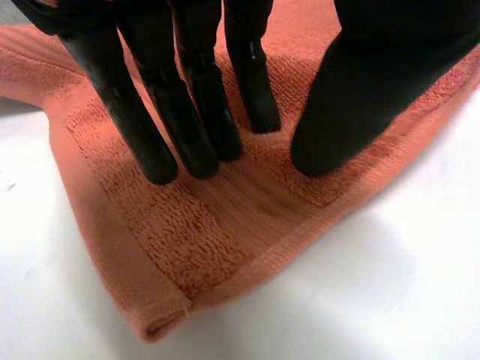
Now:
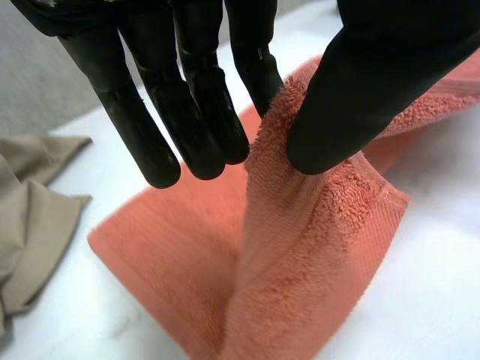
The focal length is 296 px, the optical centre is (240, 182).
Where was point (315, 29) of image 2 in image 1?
out of view
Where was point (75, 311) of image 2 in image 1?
out of view
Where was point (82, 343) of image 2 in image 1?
out of view
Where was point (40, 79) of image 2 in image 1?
out of view
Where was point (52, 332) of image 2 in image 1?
out of view
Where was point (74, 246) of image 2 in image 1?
out of view
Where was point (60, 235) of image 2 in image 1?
out of view
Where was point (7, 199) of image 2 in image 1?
out of view
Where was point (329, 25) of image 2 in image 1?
out of view
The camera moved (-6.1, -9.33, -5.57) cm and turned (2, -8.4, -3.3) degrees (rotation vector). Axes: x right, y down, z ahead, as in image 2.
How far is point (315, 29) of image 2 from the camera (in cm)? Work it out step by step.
In image 1: out of view, so can't triangulate
Estimated depth: about 70.0 cm
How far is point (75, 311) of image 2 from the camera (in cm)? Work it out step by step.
In image 1: out of view, so can't triangulate
Estimated depth: about 25.5 cm
